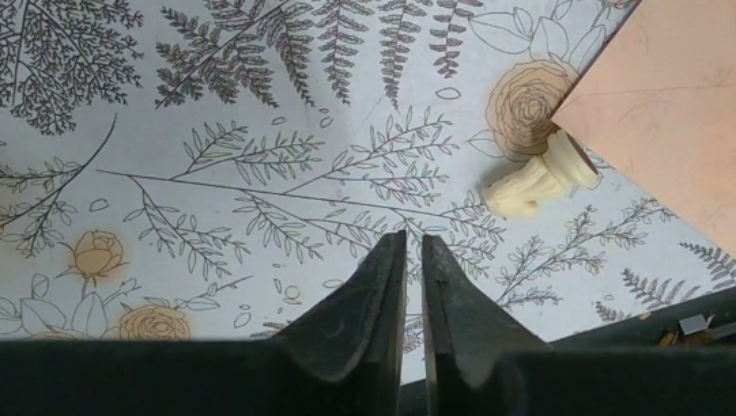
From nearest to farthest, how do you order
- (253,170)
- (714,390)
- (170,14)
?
(714,390) → (170,14) → (253,170)

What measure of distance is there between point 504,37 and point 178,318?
0.17 meters

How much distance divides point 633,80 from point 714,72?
0.114ft

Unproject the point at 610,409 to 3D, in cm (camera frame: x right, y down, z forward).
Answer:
(1.3, 1.1, 3.1)

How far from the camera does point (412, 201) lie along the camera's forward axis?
23.2 centimetres

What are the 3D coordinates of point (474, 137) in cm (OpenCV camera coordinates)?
(4.1, -2.7, 22.3)

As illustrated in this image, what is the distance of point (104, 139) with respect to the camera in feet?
0.69

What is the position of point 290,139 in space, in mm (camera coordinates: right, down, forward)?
(-28, -25, 216)

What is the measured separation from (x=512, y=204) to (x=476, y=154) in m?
0.02

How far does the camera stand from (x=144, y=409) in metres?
0.03

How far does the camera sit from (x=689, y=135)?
0.751 ft

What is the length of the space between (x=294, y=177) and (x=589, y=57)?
0.12 meters

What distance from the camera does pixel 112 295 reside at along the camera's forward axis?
235 millimetres

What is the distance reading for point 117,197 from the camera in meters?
0.22

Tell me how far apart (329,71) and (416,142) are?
0.139 feet

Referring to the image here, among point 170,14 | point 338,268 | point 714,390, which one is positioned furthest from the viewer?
point 338,268

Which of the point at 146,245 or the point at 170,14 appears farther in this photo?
the point at 146,245

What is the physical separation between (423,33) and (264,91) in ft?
0.20

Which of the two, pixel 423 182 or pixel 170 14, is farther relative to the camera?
pixel 423 182

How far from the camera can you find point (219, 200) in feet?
0.73

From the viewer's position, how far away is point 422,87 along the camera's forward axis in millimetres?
213

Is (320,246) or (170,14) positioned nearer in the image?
(170,14)

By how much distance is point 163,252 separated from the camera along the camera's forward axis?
9.02 inches
